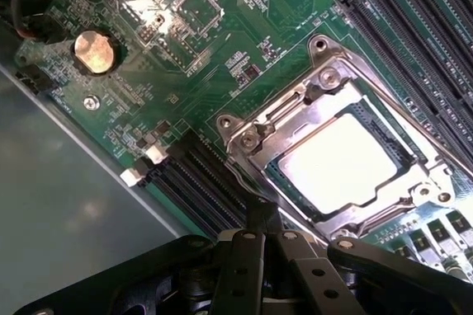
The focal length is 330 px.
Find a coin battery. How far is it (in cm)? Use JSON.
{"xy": [96, 52], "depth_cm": 14.9}
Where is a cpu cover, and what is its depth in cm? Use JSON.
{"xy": [305, 93], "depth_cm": 14.1}
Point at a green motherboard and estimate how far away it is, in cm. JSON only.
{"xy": [217, 25], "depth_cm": 14.1}
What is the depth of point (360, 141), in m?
0.141
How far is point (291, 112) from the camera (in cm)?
14.3
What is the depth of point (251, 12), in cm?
13.6
